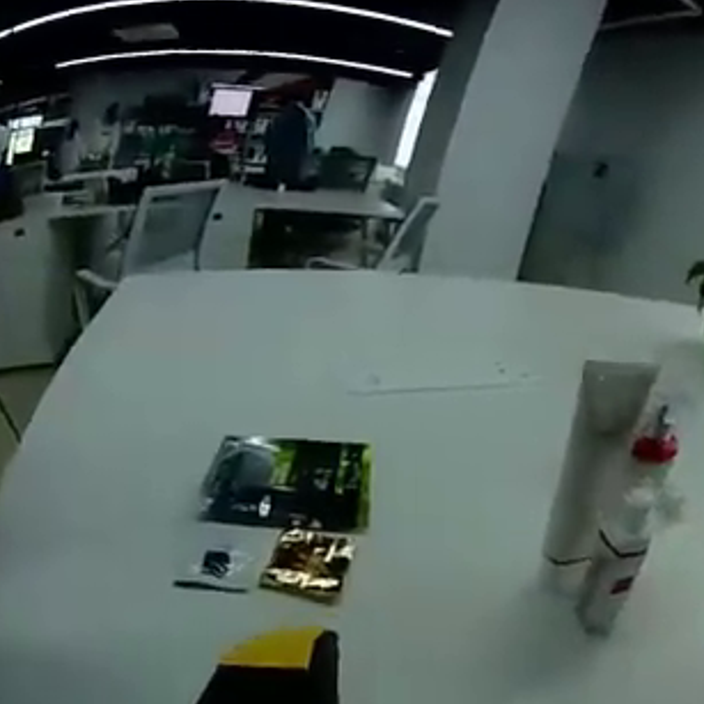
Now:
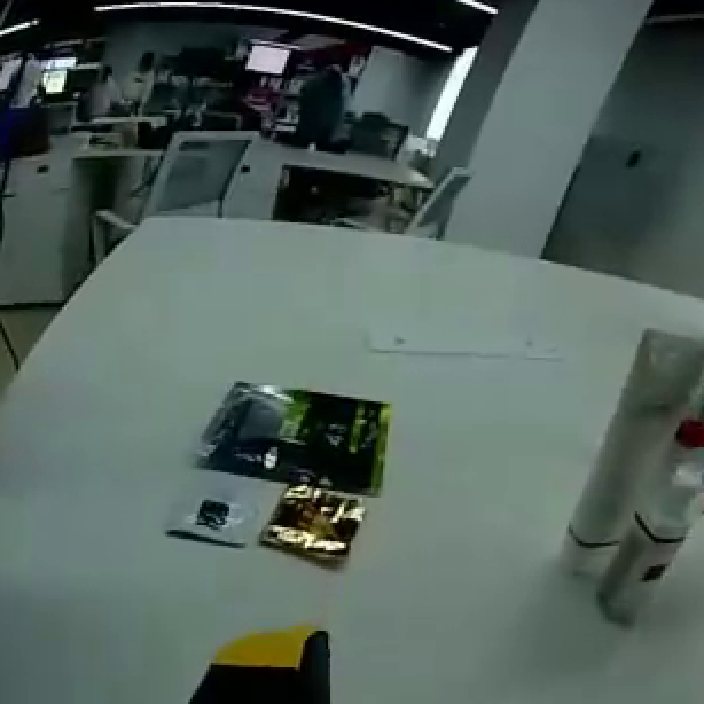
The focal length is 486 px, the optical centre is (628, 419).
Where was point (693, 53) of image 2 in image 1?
[650, 57]
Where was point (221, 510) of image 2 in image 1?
[223, 558]
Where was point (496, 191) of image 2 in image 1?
[467, 214]
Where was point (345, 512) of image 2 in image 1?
[336, 551]
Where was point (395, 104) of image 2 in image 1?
[361, 135]
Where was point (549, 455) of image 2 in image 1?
[525, 478]
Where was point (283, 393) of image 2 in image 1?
[270, 443]
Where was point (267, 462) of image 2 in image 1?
[261, 510]
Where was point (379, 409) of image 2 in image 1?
[361, 450]
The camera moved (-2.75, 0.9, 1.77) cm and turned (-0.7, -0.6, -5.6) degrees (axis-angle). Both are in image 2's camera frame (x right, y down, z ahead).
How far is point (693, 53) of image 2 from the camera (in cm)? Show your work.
Match in image 1: (650, 57)
Lens distortion: too large to triangulate
Estimated depth ~ 293.5 cm
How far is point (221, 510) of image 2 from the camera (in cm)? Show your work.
Match in image 1: (223, 558)
Lens distortion: too large to triangulate
Estimated depth ~ 23.5 cm
